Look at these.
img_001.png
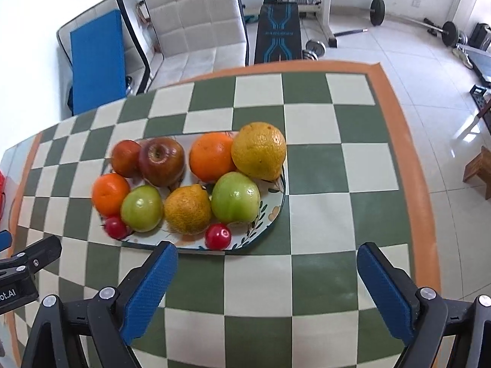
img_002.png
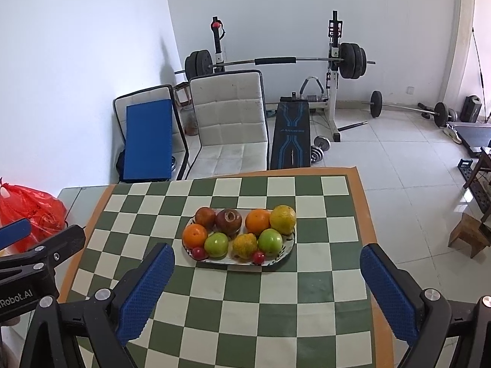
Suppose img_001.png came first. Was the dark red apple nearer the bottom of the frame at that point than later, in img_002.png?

No.

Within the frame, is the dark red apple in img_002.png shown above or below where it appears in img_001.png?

Below.

